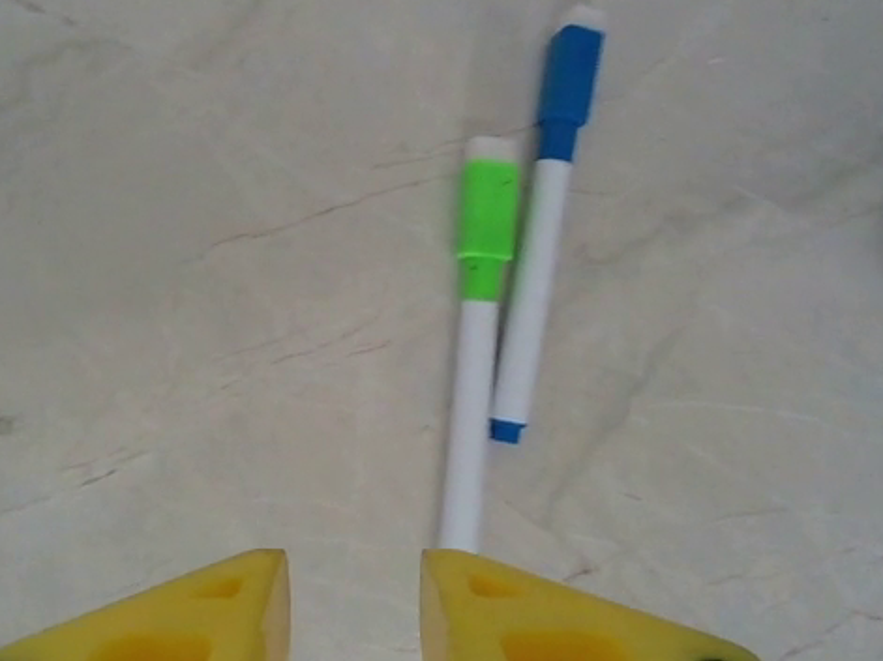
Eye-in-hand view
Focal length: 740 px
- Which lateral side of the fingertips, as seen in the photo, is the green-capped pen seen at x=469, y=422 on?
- Right.
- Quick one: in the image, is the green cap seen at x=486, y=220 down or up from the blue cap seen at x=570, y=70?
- Down.
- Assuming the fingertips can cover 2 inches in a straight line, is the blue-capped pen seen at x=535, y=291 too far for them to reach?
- Yes.
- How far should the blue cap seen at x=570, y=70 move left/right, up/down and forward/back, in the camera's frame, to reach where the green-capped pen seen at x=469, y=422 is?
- Left by 1.0 inches; down by 3.5 inches; back by 0.2 inches.
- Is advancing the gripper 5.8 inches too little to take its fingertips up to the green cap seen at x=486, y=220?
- No.
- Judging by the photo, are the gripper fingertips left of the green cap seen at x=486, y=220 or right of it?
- Left.
